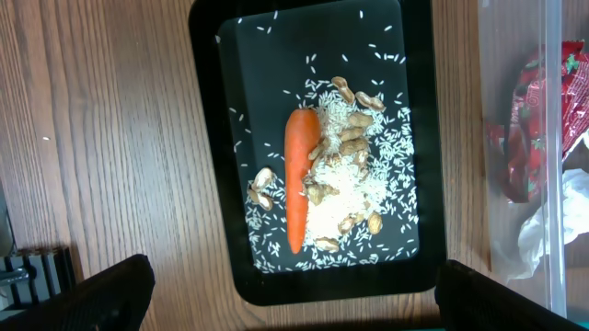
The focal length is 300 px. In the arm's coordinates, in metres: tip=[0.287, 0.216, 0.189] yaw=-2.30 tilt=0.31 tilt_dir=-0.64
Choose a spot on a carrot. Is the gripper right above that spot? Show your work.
Carrot: at (299, 175)
Spot straight below the gripper: (300, 177)
Error right in the picture ~ -0.001 m
Error up in the picture ~ 0.002 m
Picture right, in the arm's axes = (cos(yaw), sin(yaw)) = (cos(-2.30), sin(-2.30)) = (-0.666, -0.746)
Picture up, in the arm's axes = (-sin(yaw), cos(yaw)) = (0.746, -0.666)
Move = error right * picture right + error up * picture up = -0.001 * (-0.666, -0.746) + 0.002 * (0.746, -0.666) = (0.002, -0.001) m
New position = tip + move = (0.287, 0.216) + (0.002, -0.001) = (0.289, 0.215) m
Length of the move = sqrt(0.002**2 + (-0.001)**2) = 0.002 m
Lined up (within 0.02 m)? 0.002 < 0.02, so yes
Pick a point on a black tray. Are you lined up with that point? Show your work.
Black tray: at (220, 142)
Spot straight below the gripper: (300, 177)
Error right in the picture ~ -0.076 m
Error up in the picture ~ 0.027 m
Picture right, in the arm's axes = (cos(yaw), sin(yaw)) = (cos(-2.30), sin(-2.30)) = (-0.666, -0.746)
Picture up, in the arm's axes = (-sin(yaw), cos(yaw)) = (0.746, -0.666)
Move = error right * picture right + error up * picture up = -0.076 * (-0.666, -0.746) + 0.027 * (0.746, -0.666) = (0.071, 0.039) m
New position = tip + move = (0.287, 0.216) + (0.071, 0.039) = (0.358, 0.255) m
Length of the move = sqrt(0.071**2 + 0.039**2) = 0.081 m
Lined up (within 0.02 m)? 0.081 >= 0.02, so no
